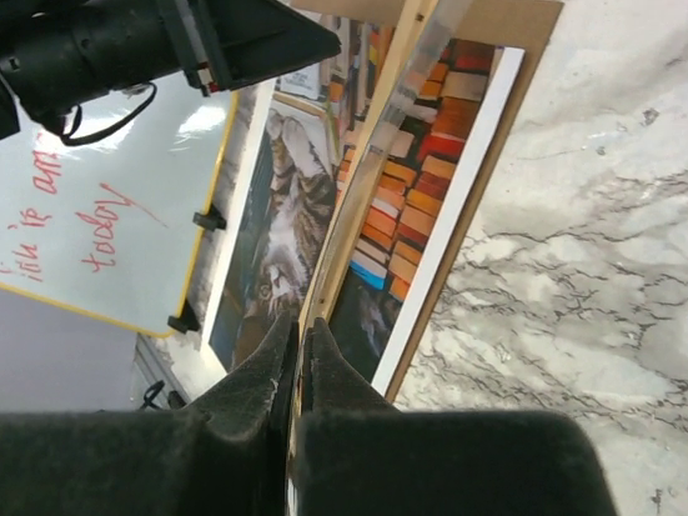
Query: Is the spot at (300,29) farther from the camera than the spot at (302,114)? Reply YES or NO.
Result: NO
Query: What is the true 3D distance from the spot at (608,395) to the spot at (448,225) in mm?
Result: Close to 134mm.
Query: Compute the depth of the spot at (608,395) in camera coordinates. Use mm.
Result: That's 245mm.
Query: Please tell me the depth of the spot at (209,81) as seen from the camera. Use mm.
Result: The camera is 303mm from the spot at (209,81).
Query: what is distance of the spot at (638,28) to the camera
Use mm.
Result: 241mm from the camera.
